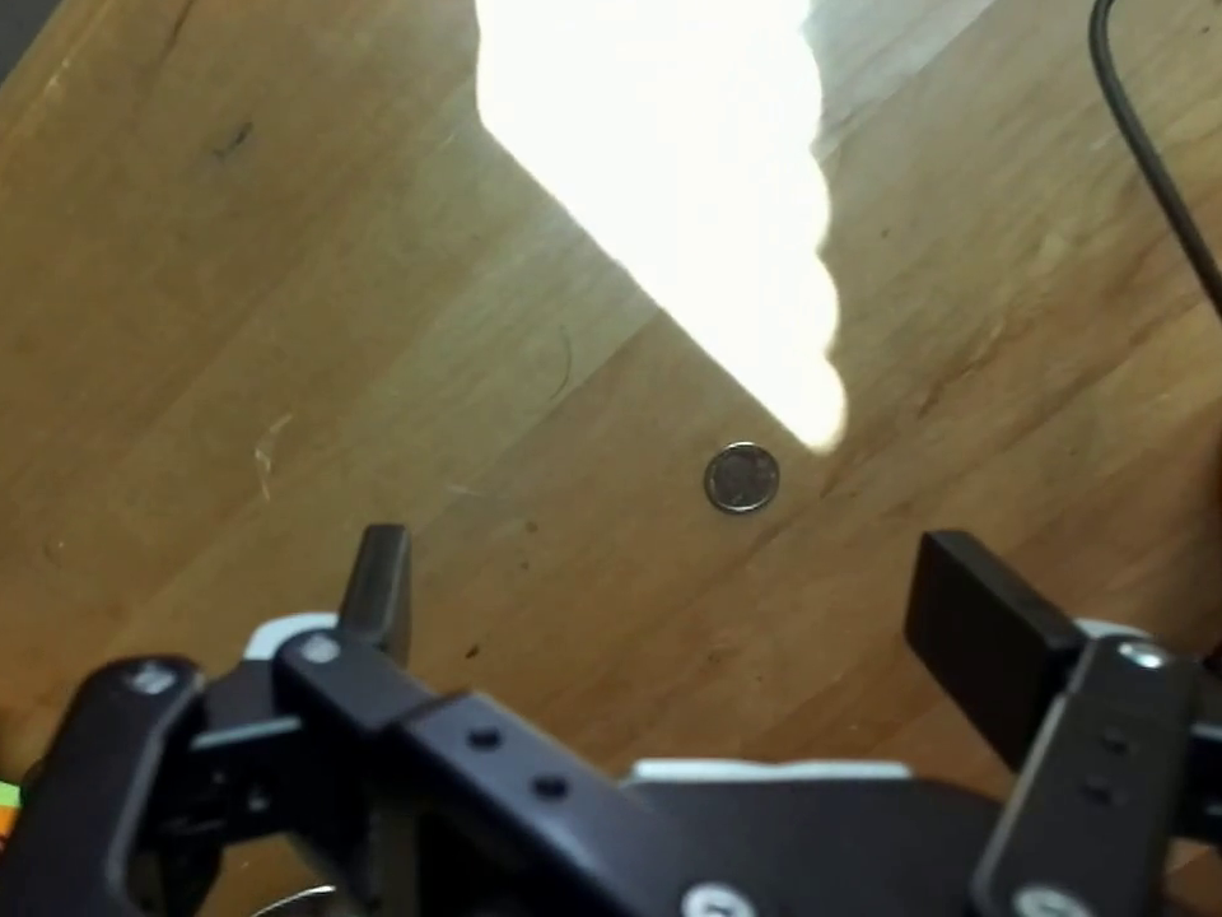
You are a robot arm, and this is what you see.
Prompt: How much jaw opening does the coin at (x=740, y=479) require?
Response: 0.025 m.

